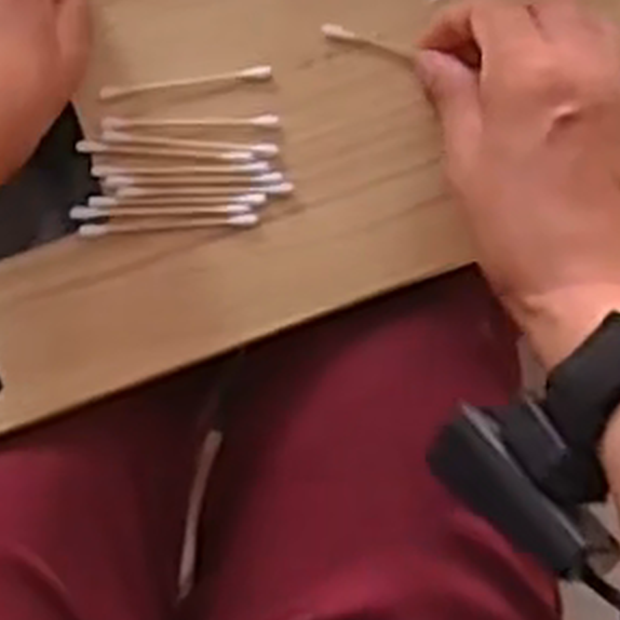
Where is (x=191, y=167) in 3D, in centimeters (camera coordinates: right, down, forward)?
(-4.9, -5.9, 56.0)

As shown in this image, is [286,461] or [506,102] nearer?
[506,102]

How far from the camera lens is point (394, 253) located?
566 millimetres

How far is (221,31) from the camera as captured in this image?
1.874 feet

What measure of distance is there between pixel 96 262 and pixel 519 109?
0.178 m

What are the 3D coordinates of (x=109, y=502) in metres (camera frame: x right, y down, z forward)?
(-0.082, 0.078, 0.562)

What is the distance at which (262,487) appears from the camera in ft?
1.912

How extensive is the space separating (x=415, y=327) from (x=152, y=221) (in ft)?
0.388

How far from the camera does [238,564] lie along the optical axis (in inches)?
22.94

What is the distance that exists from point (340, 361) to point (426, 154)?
0.094 metres

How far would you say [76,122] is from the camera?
551mm

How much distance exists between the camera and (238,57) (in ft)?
1.870

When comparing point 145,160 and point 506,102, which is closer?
point 506,102

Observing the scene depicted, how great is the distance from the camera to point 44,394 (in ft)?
1.787

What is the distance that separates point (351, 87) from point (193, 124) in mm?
69

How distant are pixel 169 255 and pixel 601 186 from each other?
0.173 meters

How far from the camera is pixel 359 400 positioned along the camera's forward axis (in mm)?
564

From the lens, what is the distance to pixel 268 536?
0.570 metres

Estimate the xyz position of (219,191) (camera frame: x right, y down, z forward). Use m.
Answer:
(-0.037, -0.049, 0.561)
